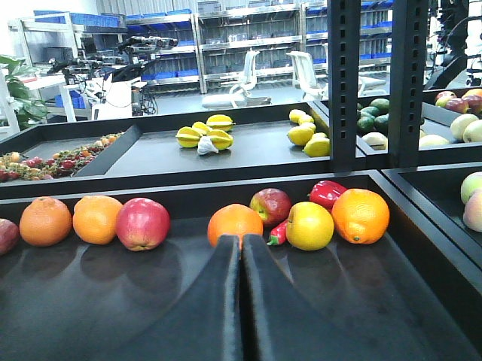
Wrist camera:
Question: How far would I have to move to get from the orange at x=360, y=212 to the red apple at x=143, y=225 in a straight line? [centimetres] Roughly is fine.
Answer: 37

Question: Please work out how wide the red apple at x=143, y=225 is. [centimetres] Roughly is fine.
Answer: 9

